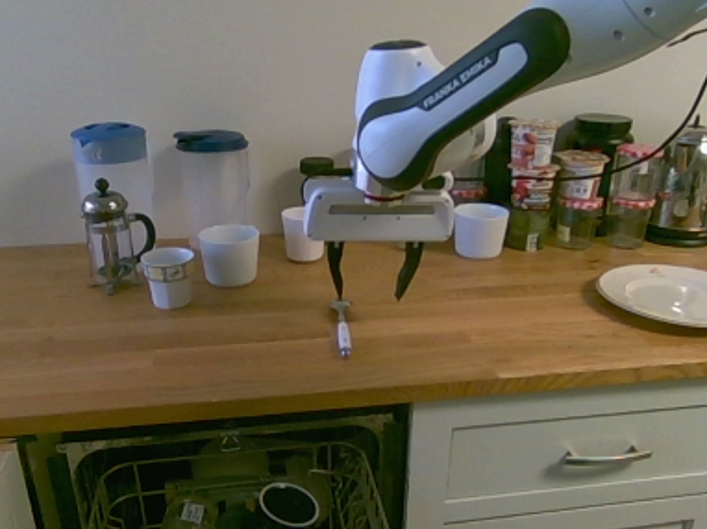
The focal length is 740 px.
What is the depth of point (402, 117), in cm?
75.7
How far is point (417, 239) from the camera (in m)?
0.997
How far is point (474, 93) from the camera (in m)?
0.704
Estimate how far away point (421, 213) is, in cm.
97.8
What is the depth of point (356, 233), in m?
0.983
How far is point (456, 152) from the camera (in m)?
0.810
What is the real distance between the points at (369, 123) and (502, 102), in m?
0.148
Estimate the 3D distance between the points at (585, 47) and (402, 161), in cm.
20.4
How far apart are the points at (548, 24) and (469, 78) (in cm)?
8.4
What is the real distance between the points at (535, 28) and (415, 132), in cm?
15.1
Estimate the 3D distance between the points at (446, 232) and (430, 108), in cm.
28.1
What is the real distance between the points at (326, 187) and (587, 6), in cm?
39.4
